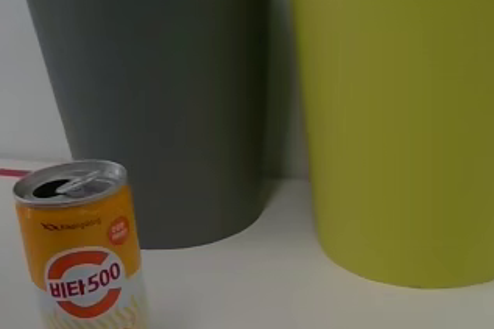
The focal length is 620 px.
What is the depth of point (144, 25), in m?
0.403
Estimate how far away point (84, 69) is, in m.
0.430
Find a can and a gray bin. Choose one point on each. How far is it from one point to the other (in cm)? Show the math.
Can: at (91, 295), depth ≈ 27.7 cm
Gray bin: at (155, 84), depth ≈ 42.7 cm
Gap across the image ≈ 13.3 cm
Depth gap = 42.7 − 27.7 = 15.0 cm
Total distance = √(gap across the image² + depth gap²) = √(13.3² + 15.0²) = 20.0 cm
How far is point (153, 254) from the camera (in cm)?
49.6
